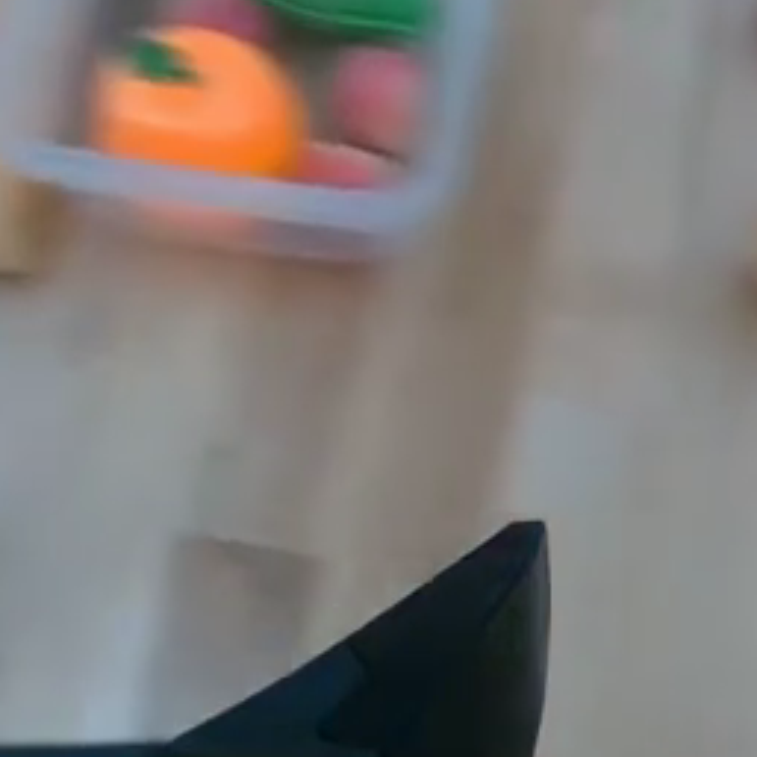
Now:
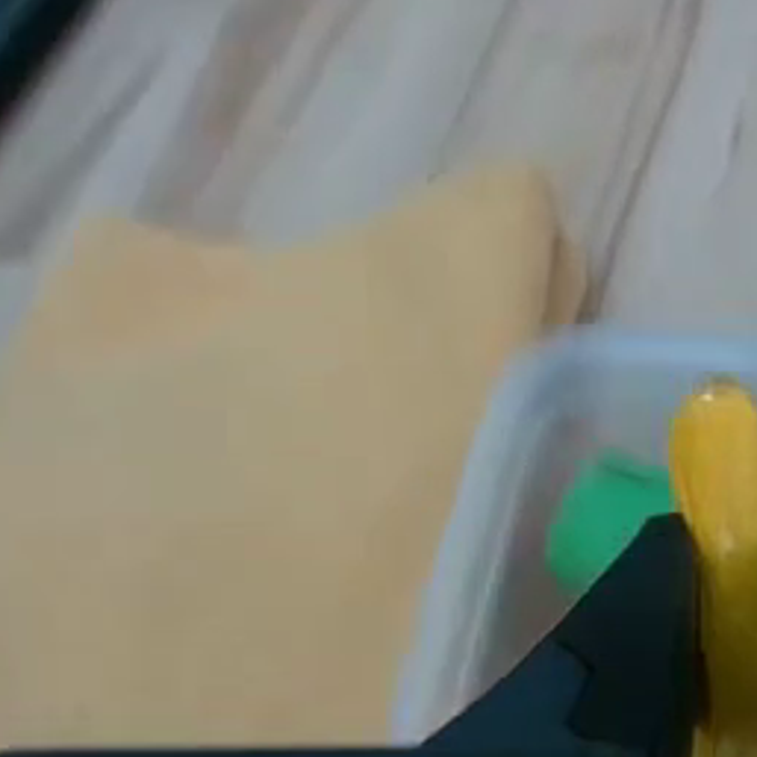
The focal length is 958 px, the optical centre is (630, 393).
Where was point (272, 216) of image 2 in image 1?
out of view
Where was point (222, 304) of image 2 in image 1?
out of view
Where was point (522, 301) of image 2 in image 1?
out of view
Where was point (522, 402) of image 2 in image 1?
out of view
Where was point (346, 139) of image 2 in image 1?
out of view
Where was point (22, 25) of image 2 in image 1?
out of view
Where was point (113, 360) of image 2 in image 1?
out of view
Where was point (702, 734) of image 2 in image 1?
on the gripper
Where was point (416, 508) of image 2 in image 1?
out of view
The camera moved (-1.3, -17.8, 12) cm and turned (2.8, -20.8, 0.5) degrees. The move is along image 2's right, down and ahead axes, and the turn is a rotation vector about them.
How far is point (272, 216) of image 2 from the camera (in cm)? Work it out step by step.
Match in image 1: out of view, so can't triangulate
Estimated depth ~ 32.0 cm
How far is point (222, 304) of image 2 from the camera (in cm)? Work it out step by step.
Match in image 1: out of view, so can't triangulate
Estimated depth ~ 28.6 cm
